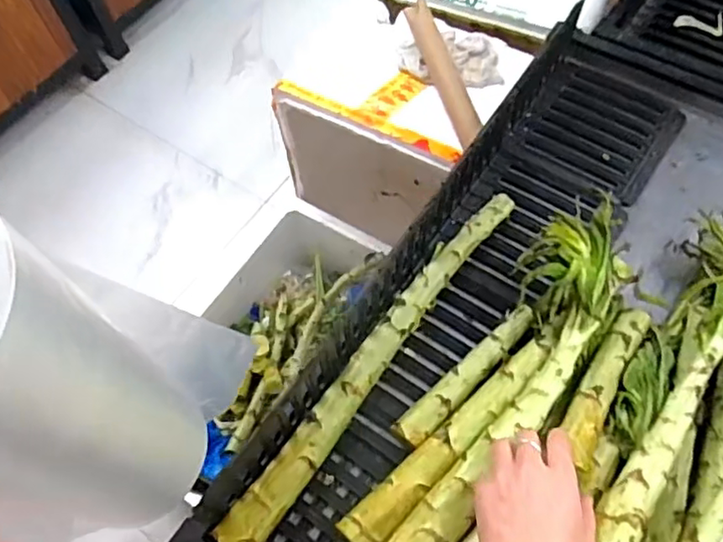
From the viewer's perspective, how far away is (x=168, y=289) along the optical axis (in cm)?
157.2

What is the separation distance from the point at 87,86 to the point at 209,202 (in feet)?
2.223

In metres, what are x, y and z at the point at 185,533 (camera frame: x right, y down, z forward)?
(-0.166, 0.247, 0.593)

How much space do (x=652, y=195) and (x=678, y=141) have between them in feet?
0.292

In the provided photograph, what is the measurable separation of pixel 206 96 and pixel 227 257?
71.0 cm

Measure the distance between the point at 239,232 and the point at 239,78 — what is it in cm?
66.3

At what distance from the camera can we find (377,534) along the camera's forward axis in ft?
1.791

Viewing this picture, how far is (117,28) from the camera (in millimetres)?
1982

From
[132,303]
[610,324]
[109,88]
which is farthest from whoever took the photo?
[109,88]

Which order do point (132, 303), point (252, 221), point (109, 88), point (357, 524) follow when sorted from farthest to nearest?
point (109, 88) > point (252, 221) > point (357, 524) > point (132, 303)

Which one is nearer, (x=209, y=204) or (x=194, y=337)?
(x=194, y=337)

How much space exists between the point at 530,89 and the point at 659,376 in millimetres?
399

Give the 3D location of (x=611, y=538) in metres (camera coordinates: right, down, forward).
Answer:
(0.201, 0.215, 0.508)

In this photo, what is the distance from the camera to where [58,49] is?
182.6 centimetres

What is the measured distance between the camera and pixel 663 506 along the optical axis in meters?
0.558

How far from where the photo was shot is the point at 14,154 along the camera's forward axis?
1873 millimetres

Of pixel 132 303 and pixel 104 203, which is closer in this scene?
pixel 132 303

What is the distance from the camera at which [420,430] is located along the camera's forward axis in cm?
59.7

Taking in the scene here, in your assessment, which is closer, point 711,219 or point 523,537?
point 523,537

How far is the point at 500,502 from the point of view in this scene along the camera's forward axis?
0.471 m

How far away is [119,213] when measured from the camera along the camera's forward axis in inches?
69.03

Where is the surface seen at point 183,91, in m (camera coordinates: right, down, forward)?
(-0.580, -0.584, 2.049)

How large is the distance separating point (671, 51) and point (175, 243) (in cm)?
125.6
